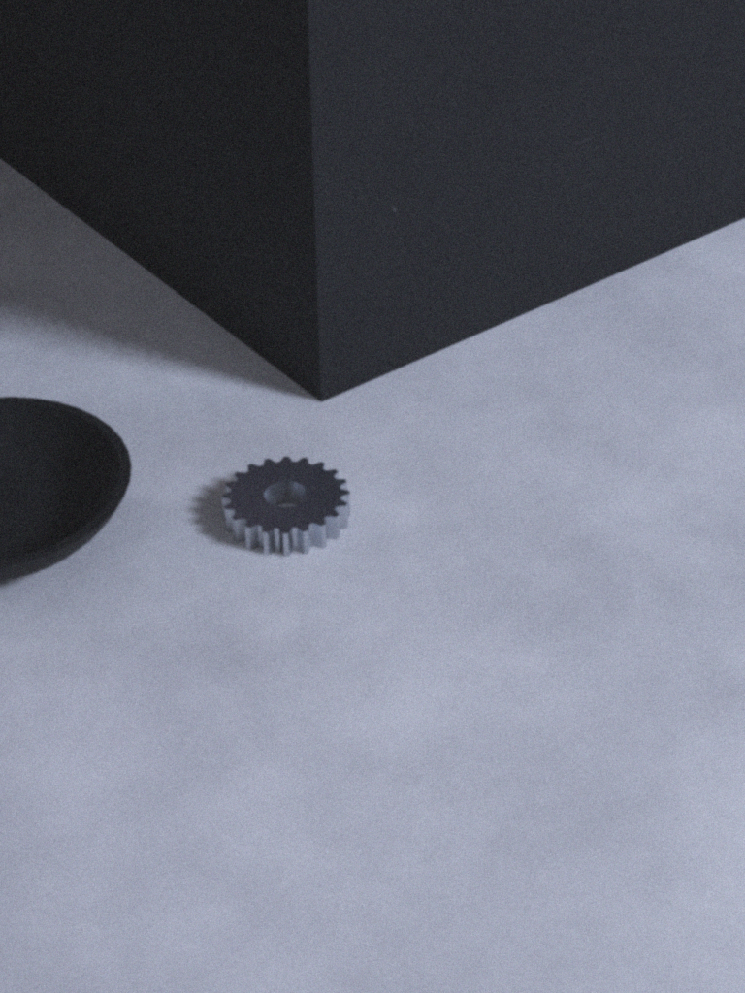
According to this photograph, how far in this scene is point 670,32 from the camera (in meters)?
0.594

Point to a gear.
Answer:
(291, 523)

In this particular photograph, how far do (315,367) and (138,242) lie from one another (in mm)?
102

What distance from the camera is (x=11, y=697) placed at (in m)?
0.477

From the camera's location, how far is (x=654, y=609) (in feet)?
1.643

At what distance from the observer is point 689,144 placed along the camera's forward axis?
627mm

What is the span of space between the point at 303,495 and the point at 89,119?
176mm

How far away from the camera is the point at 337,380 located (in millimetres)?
578

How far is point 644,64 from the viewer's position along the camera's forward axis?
1.949 feet

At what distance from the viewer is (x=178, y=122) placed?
0.584 m

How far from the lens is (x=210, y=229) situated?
0.594m

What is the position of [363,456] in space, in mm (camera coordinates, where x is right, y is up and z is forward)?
(-3, 12, 556)

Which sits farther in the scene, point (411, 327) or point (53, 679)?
point (411, 327)

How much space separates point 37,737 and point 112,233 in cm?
24.0

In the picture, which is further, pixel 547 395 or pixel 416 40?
pixel 547 395

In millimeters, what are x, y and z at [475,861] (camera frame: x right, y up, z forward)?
(23, -83, 432)

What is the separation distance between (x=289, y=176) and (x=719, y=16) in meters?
0.160
